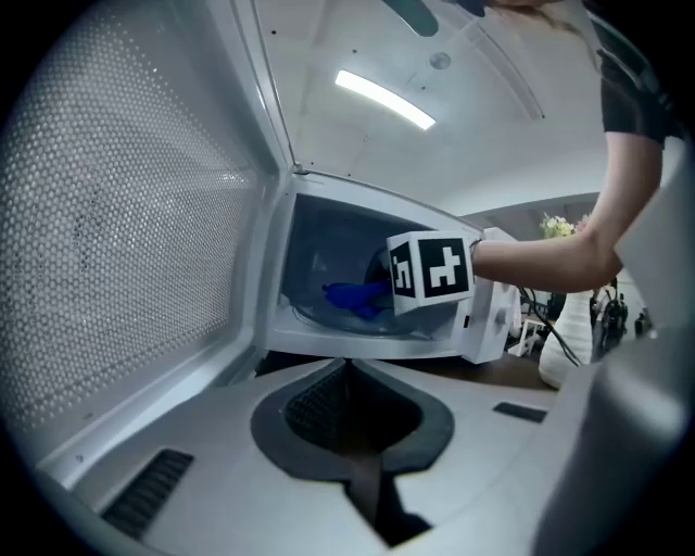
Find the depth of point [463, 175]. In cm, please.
About 217.3 cm
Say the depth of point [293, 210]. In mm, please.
About 195 mm
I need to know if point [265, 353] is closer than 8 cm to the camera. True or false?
False
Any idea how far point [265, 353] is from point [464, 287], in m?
About 0.233 m
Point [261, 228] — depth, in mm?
About 136 mm
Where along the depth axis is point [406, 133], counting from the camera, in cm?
About 230.5 cm
